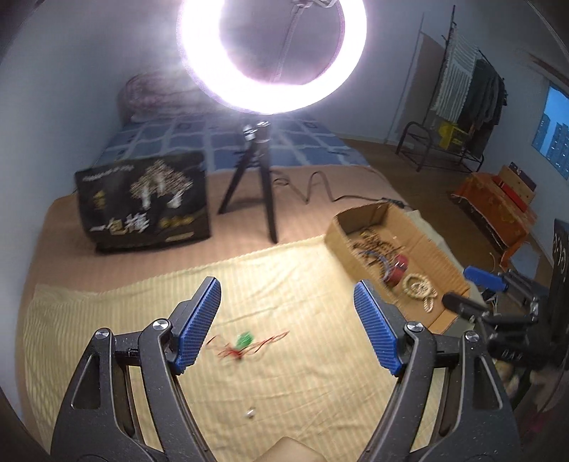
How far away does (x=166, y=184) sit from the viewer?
0.981ft

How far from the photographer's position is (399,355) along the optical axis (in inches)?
2.40

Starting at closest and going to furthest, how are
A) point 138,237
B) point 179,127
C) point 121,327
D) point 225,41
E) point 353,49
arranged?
1. point 225,41
2. point 121,327
3. point 353,49
4. point 138,237
5. point 179,127

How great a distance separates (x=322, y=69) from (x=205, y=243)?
341 mm

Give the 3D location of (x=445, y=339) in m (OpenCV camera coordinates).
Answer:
(0.067, 0.048, 0.063)

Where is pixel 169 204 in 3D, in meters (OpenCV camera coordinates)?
(-0.181, -0.031, 0.310)

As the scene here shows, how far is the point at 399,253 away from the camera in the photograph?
0.402 meters

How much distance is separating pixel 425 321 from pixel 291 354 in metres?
0.236

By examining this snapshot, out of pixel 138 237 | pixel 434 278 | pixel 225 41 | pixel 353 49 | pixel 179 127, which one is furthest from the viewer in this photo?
pixel 179 127

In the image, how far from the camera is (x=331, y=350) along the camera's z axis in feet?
0.840

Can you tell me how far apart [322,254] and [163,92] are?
987 millimetres

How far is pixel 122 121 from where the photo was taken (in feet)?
2.499

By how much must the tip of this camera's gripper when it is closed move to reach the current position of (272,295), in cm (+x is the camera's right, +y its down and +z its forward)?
(-1.8, 7.0, 17.8)

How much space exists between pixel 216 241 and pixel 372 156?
1.656 meters

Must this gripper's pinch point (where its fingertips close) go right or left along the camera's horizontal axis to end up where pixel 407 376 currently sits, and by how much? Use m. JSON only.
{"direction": "right", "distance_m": 0.039}

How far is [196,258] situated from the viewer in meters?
0.338

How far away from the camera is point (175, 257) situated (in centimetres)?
33.0

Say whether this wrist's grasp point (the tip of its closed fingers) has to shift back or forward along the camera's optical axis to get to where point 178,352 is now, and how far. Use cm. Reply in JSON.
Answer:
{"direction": "back", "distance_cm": 6.9}

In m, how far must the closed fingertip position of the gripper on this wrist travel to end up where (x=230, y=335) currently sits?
0.181

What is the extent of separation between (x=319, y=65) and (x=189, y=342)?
344 millimetres

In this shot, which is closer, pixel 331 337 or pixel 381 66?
pixel 331 337

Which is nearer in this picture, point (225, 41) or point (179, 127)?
point (225, 41)

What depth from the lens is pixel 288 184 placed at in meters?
0.531

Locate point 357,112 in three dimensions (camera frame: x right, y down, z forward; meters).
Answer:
(0.646, -0.997, 1.699)

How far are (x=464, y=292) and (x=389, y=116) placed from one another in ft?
6.703

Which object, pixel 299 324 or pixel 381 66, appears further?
pixel 381 66

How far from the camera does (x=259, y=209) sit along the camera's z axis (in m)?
0.450
